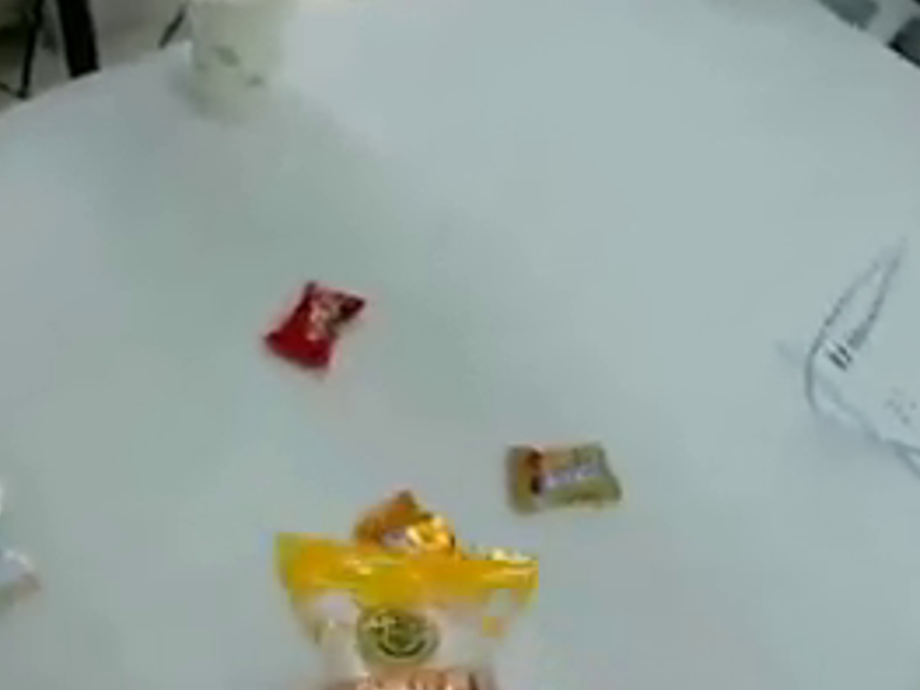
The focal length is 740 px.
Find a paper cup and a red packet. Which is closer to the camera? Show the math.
Paper cup: at (222, 40), depth ≈ 41.9 cm
Red packet: at (313, 323), depth ≈ 32.2 cm
Comparison: 32.2 < 41.9
Answer: red packet
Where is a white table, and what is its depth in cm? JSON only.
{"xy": [680, 232], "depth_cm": 40.4}
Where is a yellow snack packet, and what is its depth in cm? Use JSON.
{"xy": [400, 625], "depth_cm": 13.6}
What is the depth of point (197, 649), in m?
0.235
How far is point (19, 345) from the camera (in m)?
0.318
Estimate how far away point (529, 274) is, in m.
0.368
